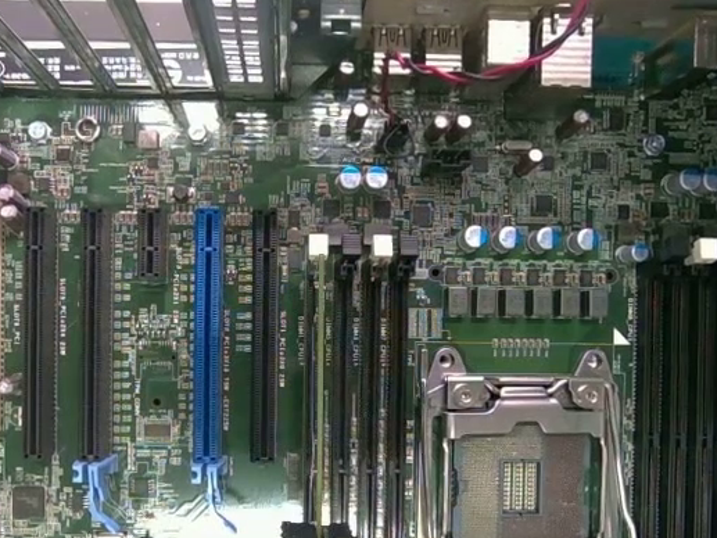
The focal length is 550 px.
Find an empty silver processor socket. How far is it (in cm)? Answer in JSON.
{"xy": [523, 484], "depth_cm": 20.3}
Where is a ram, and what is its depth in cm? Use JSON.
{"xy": [319, 401], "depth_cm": 20.1}
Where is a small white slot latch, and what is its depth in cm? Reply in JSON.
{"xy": [319, 246], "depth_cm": 18.6}
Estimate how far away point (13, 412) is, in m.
0.201
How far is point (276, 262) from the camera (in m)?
0.201
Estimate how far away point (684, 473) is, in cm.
20.5
